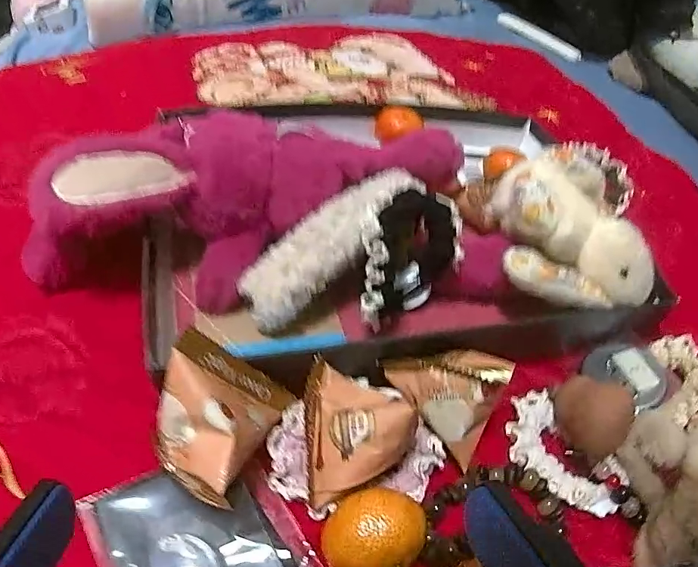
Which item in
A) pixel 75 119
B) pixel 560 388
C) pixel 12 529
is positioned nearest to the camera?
pixel 12 529

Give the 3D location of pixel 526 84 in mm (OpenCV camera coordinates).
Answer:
(230, -253, 517)

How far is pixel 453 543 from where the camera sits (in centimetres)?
15.8

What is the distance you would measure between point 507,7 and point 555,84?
17.30 inches

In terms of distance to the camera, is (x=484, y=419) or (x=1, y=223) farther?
(x=1, y=223)

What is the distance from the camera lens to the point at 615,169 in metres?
0.303

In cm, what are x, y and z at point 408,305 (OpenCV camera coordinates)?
(3.2, 1.1, 24.4)

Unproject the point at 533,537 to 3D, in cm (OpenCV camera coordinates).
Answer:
(4.2, 5.2, 8.3)

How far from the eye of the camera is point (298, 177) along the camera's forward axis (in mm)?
238

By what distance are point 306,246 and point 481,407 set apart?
107 millimetres

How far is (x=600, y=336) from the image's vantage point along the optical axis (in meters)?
0.251

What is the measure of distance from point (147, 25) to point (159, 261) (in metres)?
0.474

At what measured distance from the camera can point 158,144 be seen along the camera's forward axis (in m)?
0.208

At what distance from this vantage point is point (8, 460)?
159 mm

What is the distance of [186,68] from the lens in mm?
438

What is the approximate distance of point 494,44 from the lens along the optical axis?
0.607 meters

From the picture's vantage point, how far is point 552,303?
0.792 feet

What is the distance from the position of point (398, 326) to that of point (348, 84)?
11.95 inches

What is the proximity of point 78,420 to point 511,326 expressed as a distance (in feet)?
0.687

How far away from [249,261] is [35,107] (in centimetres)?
35.3

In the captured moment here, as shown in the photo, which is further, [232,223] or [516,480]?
[232,223]

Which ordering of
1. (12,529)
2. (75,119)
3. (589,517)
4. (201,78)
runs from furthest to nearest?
(201,78) → (75,119) → (589,517) → (12,529)
